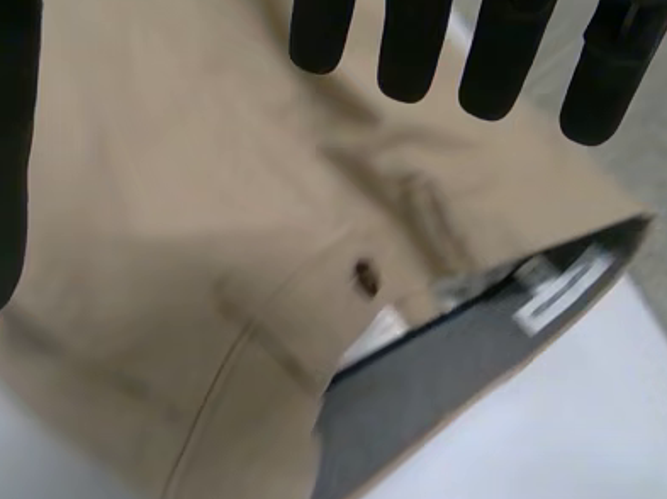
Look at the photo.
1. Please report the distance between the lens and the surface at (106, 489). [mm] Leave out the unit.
198
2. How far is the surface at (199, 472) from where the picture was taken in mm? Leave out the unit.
220
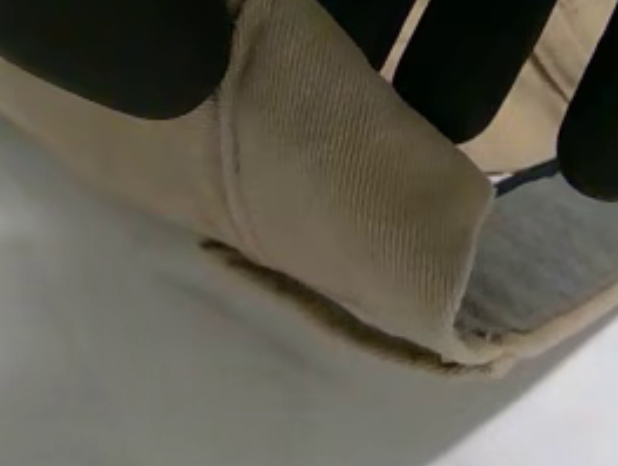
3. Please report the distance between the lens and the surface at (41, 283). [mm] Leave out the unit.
167
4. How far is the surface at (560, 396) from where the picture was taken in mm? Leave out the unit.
234
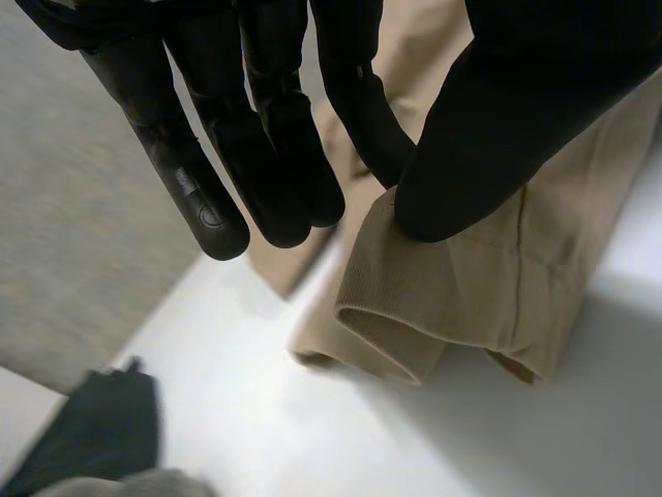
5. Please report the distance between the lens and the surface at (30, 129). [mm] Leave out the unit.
569
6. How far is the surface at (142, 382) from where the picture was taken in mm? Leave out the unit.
417
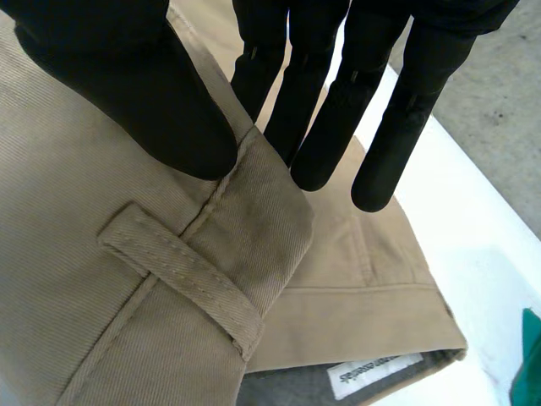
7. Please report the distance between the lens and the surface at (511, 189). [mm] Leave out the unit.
563
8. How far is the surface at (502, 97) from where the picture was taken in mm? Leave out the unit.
542
